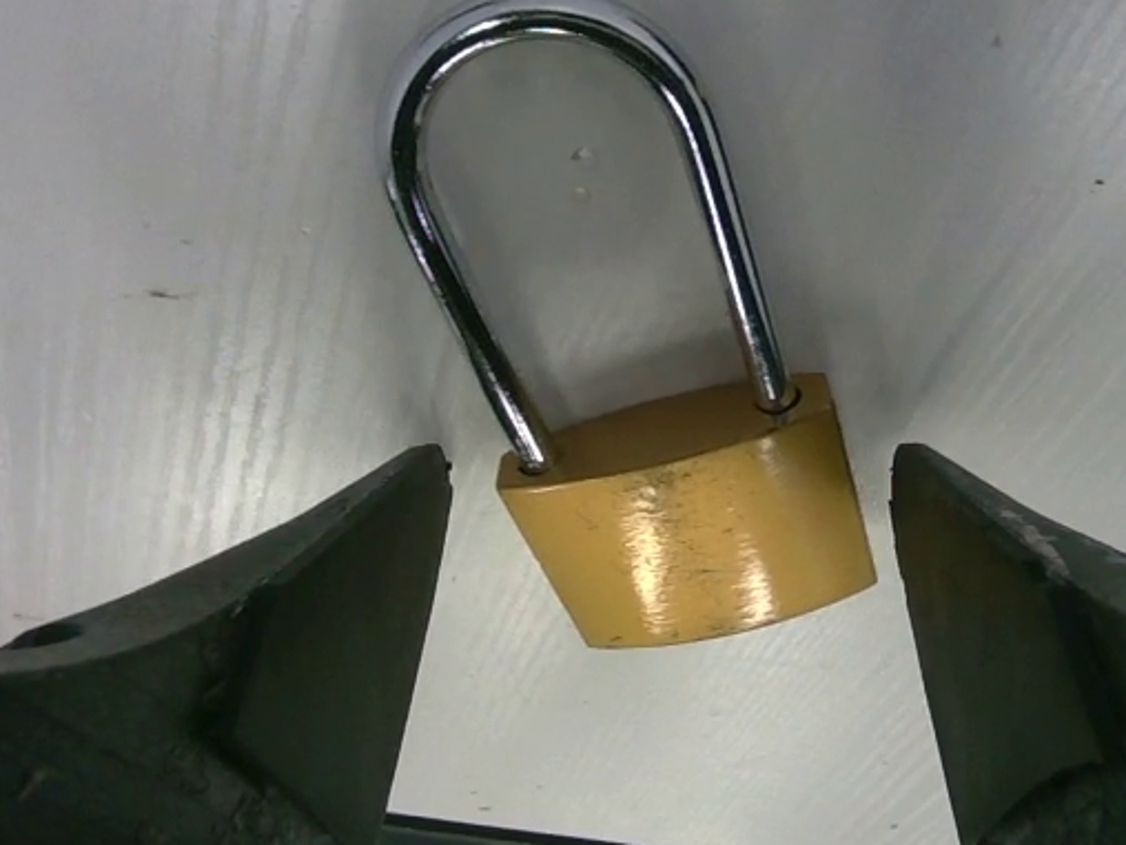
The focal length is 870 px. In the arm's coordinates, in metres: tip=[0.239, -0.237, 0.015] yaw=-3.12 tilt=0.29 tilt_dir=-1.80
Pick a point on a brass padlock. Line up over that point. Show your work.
Brass padlock: pixel (690, 535)
Spot straight below the gripper: (664, 465)
Gap right in the picture ≈ 0.003 m
Gap up in the picture ≈ -0.005 m
Picture right, in the arm's axes = (cos(yaw), sin(yaw)) = (cos(-3.12), sin(-3.12)) = (-1.000, -0.022)
Picture up, in the arm's axes = (-sin(yaw), cos(yaw)) = (0.022, -1.000)
Move = gap right · picture right + gap up · picture up = 0.003 · (-1.000, -0.022) + (-0.005) · (0.022, -1.000) = (-0.003, 0.005) m
Target = tip + move = (0.239, -0.237) + (-0.003, 0.005) = (0.236, -0.232) m
Distance to move = √((-0.003)² + 0.005²) = 0.006 m
Already lined up (within 0.02 m)? 0.006 < 0.02, so yes
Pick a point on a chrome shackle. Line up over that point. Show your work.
Chrome shackle: pixel (550, 25)
Spot straight below the gripper: (664, 465)
Gap right in the picture ≈ -0.013 m
Gap up in the picture ≈ 0.073 m
Picture right, in the arm's axes = (cos(yaw), sin(yaw)) = (cos(-3.12), sin(-3.12)) = (-1.000, -0.022)
Picture up, in the arm's axes = (-sin(yaw), cos(yaw)) = (0.022, -1.000)
Move = gap right · picture right + gap up · picture up = -0.013 · (-1.000, -0.022) + 0.073 · (0.022, -1.000) = (0.015, -0.073) m
Target = tip + move = (0.239, -0.237) + (0.015, -0.073) = (0.254, -0.310) m
Distance to move = √(0.015² + (-0.073)²) = 0.075 m
Already lined up (within 0.02 m)? 0.075 ≥ 0.02, so no
